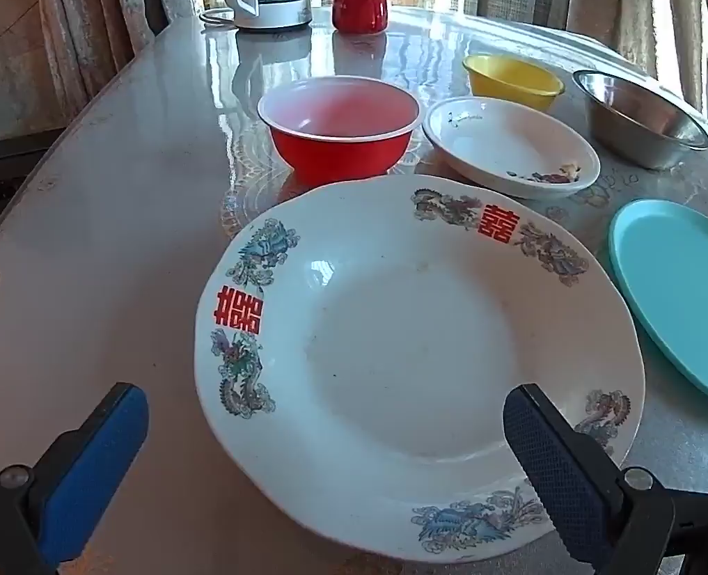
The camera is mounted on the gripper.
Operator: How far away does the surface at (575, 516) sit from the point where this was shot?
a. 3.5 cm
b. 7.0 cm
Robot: b
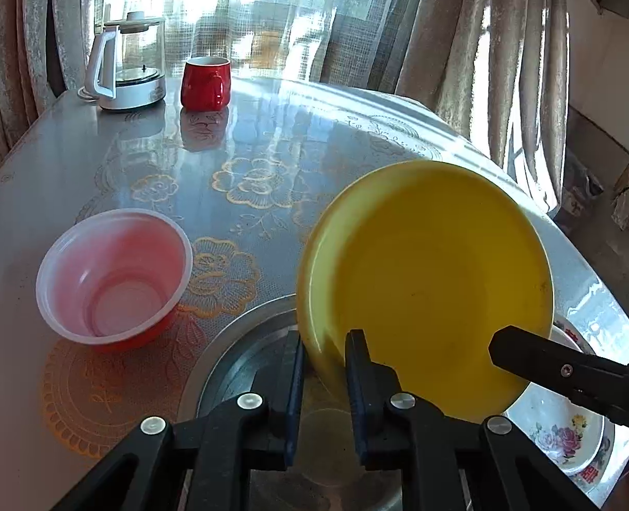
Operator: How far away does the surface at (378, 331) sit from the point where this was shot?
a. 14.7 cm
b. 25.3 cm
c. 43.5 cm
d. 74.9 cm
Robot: a
